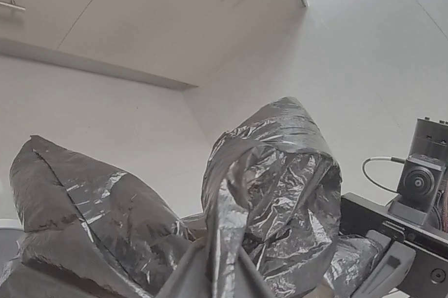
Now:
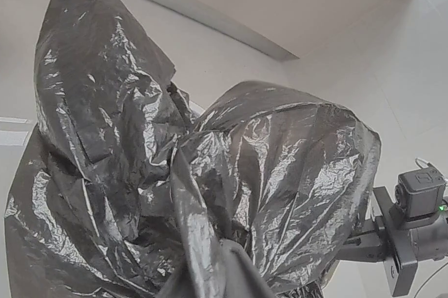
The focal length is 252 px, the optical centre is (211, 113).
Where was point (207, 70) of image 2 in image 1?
[93, 124]
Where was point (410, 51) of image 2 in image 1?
[304, 71]
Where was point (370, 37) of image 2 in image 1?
[264, 60]
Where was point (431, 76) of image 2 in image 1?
[326, 93]
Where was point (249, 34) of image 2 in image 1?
[140, 73]
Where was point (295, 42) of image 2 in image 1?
[190, 74]
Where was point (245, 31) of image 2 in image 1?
[136, 71]
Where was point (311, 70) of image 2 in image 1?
[211, 98]
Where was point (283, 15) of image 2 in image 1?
[170, 53]
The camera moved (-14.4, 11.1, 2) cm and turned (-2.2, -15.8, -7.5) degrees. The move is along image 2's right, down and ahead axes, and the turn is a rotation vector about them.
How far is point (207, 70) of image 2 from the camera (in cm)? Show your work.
In image 1: (93, 124)
Lens distortion: too large to triangulate
Depth by eye ≈ 82.2 cm
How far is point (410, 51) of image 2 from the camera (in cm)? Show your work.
In image 1: (304, 71)
Lens distortion: too large to triangulate
Depth by eye ≈ 88.6 cm
